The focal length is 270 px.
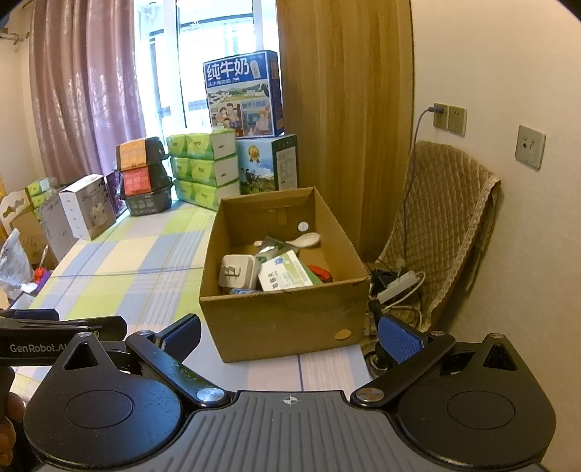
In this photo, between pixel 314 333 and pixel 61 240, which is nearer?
pixel 314 333

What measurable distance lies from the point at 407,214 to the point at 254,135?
0.61 m

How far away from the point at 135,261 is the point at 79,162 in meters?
1.59

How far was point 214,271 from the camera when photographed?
423 millimetres

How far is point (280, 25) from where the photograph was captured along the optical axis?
67.4 cm

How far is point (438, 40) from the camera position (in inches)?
23.30

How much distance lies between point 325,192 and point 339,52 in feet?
1.77

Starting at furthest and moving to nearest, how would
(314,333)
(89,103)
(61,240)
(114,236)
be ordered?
1. (89,103)
2. (61,240)
3. (114,236)
4. (314,333)

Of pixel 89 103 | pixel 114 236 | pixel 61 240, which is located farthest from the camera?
pixel 89 103

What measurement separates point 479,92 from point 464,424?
0.84 metres

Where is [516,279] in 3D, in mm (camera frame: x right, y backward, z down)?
(587, -517, 72)

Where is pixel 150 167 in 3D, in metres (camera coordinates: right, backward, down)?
(-0.453, -0.784, -0.274)

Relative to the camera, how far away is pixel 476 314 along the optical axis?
689 millimetres

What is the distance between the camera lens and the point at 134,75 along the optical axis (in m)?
1.27

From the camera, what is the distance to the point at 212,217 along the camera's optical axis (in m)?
0.81

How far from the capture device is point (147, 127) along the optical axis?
152.8 centimetres

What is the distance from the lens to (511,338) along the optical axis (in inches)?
21.00

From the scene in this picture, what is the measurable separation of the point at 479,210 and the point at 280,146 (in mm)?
585

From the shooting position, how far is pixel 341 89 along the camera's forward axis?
2.688 feet

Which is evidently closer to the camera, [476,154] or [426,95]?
[476,154]

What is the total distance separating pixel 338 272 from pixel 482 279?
20.42 inches

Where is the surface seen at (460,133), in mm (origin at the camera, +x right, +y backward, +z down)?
(524, -652, -358)
